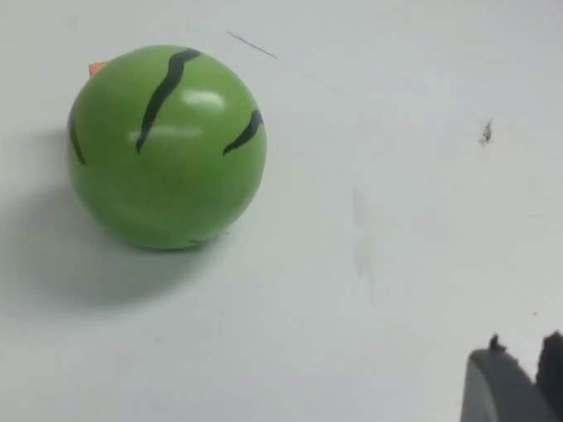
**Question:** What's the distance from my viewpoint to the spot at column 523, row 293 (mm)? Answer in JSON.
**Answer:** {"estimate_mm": 294}

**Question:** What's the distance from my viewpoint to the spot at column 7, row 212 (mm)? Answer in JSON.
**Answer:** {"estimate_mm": 307}

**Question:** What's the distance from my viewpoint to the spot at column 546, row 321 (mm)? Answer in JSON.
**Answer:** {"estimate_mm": 285}

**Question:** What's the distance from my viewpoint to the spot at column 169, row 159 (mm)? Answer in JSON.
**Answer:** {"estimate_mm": 252}

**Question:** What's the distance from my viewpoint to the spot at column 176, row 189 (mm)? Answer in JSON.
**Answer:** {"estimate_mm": 257}

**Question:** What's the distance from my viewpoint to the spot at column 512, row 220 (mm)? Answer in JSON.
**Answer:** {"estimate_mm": 325}

